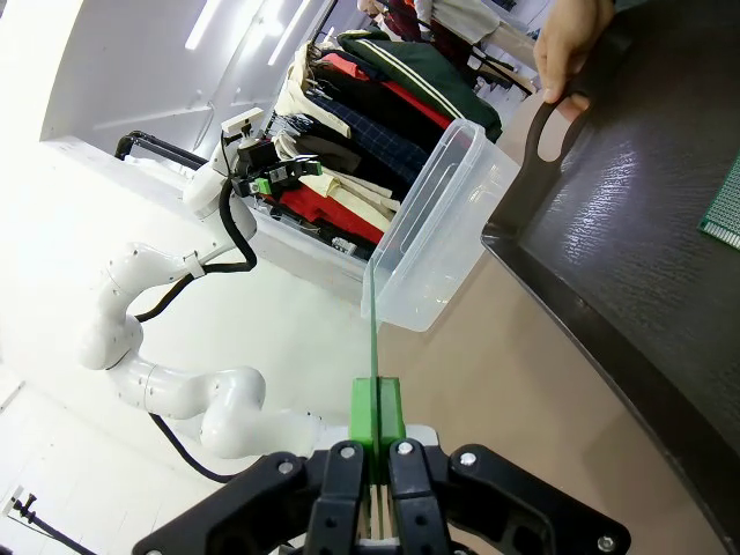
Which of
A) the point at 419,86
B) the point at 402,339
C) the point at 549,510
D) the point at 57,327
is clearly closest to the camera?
the point at 549,510

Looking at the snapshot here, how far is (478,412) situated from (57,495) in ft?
10.22

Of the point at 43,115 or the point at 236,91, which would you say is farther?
the point at 236,91

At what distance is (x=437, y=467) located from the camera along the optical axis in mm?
108

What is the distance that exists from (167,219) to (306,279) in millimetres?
694

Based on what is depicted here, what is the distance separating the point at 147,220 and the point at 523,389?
1.75 metres

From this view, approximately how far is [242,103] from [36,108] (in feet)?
10.60

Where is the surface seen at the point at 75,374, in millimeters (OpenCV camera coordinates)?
(-1840, 539, 2083)

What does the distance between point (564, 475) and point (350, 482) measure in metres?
0.23

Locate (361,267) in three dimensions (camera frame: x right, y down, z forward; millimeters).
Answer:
(-74, -105, 2342)

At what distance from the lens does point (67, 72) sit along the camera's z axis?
1518 millimetres

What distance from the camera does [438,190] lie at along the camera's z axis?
0.67 meters

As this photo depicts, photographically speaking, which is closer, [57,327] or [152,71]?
[57,327]

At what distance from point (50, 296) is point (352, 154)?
5.681 ft

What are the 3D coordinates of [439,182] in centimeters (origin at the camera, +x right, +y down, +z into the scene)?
(10.7, -17.0, 66.3)

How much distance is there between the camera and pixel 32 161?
1526mm

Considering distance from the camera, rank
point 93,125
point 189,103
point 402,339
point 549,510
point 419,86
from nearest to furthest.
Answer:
point 549,510, point 402,339, point 419,86, point 93,125, point 189,103

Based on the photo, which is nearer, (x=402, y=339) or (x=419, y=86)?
(x=402, y=339)

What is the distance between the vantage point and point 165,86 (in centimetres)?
266.2

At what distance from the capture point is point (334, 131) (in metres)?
1.72

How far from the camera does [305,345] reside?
77.13 inches

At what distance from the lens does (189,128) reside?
3.45 metres

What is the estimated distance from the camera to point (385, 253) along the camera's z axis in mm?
730
